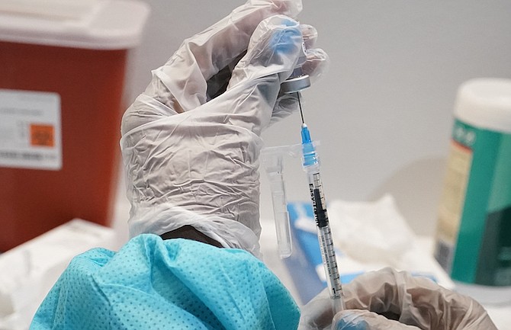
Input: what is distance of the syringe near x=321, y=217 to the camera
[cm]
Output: About 41.4 centimetres.
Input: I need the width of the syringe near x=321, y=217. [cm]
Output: Roughly 0.6 centimetres.
